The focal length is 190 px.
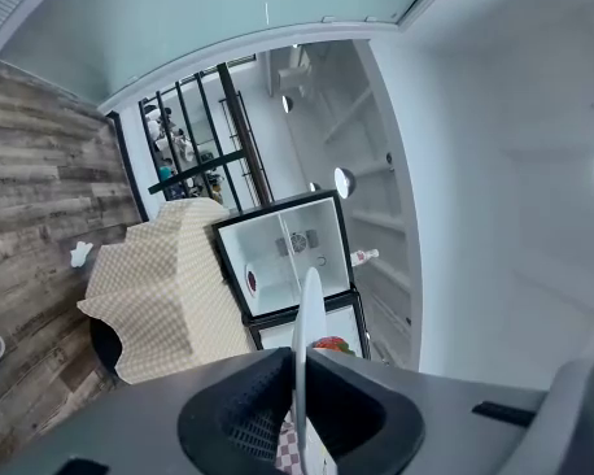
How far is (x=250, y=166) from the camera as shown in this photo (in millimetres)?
1347

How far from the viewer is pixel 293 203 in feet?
2.199

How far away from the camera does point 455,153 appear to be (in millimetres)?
1495

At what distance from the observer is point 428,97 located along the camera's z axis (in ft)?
4.499

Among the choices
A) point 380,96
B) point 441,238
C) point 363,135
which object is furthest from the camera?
point 363,135

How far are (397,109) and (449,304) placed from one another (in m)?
2.047

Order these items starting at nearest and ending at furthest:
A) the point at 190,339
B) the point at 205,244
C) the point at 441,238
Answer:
1. the point at 190,339
2. the point at 205,244
3. the point at 441,238

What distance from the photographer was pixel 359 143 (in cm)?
368.2

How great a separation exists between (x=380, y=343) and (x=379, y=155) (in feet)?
13.128

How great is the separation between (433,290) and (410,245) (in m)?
0.543

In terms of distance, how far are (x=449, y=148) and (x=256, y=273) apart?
1969 millimetres

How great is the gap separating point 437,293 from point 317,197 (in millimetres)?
1915

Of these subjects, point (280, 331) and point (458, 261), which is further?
point (458, 261)

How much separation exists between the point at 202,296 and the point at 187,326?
0.128 metres

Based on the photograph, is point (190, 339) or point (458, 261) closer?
point (190, 339)

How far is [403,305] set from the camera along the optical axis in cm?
347.7

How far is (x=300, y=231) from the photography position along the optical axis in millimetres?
907

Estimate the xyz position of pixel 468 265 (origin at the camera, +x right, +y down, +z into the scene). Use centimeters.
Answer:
(188.5, 27.8, 174.2)

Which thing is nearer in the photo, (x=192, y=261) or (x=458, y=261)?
(x=192, y=261)

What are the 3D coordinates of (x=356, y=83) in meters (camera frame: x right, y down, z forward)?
(1.067, -2.793, 3.004)

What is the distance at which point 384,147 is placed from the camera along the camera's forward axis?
10.250ft

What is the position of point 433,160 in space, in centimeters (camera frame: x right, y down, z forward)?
(119.8, -69.2, 148.1)

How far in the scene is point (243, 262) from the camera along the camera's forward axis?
80.2cm
